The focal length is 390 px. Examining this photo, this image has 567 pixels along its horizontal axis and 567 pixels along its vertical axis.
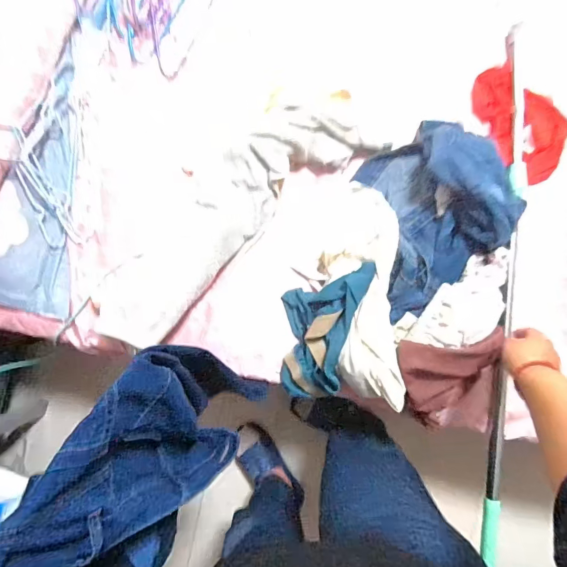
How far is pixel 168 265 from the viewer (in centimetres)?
72.4

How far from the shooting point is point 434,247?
2.084ft

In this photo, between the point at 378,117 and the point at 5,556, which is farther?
the point at 378,117

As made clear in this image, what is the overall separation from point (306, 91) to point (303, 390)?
55.2 cm

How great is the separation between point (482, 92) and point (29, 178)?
85.7cm

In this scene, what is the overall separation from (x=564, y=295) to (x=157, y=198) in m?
0.753

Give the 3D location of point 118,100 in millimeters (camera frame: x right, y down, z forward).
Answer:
(-326, -362, 777)

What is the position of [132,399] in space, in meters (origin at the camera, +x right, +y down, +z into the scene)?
(-0.149, 0.116, 0.390)

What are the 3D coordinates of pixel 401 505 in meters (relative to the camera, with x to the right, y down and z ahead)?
(0.173, 0.326, 0.576)

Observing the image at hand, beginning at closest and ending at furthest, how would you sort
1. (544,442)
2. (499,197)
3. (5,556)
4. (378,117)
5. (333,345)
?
(5,556), (544,442), (499,197), (333,345), (378,117)

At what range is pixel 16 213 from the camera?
749 millimetres

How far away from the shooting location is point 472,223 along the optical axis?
24.02 inches

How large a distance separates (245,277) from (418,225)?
0.332 m

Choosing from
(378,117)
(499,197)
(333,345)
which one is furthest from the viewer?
(378,117)

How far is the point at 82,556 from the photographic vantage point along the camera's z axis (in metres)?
0.341

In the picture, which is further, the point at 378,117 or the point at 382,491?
the point at 378,117

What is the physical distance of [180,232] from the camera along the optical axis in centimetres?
72.4

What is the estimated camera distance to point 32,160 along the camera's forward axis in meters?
0.735

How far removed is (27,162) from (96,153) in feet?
0.392

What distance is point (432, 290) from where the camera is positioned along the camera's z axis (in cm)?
63.8

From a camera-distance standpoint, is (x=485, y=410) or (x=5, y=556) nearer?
(x=5, y=556)

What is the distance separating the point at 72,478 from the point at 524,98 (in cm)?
87.0

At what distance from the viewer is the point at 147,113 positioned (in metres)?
0.776
